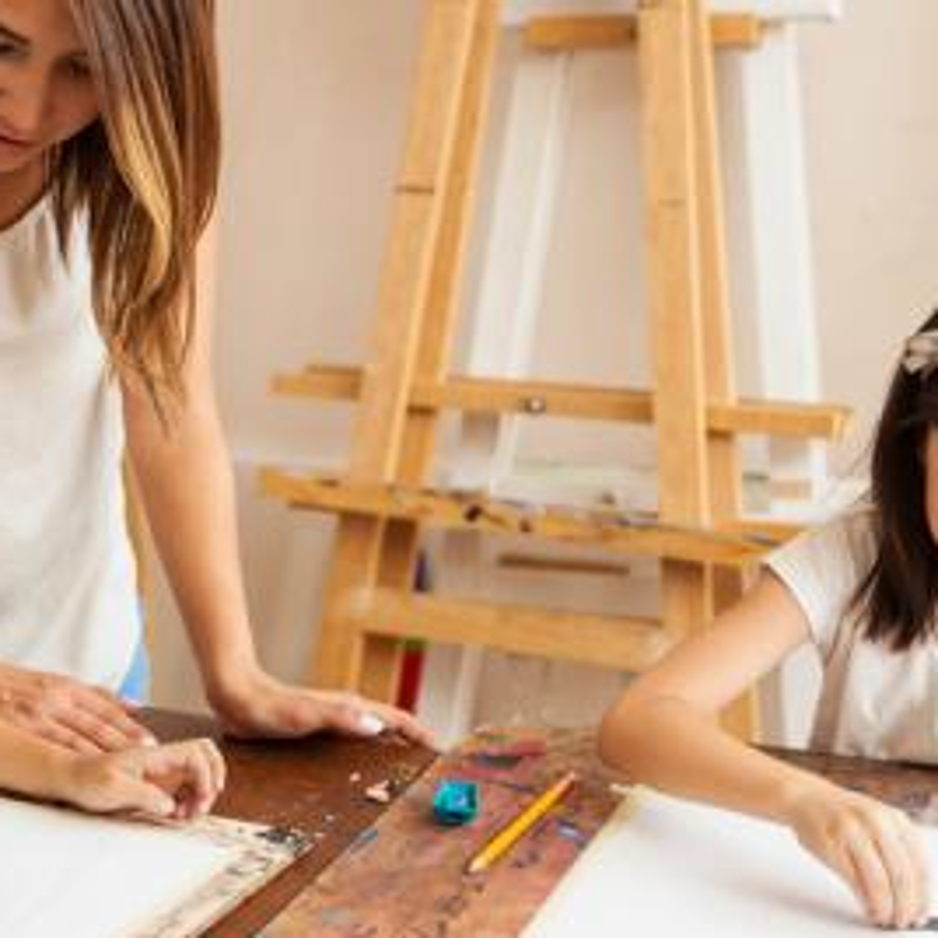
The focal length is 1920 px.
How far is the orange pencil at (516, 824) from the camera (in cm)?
117.1
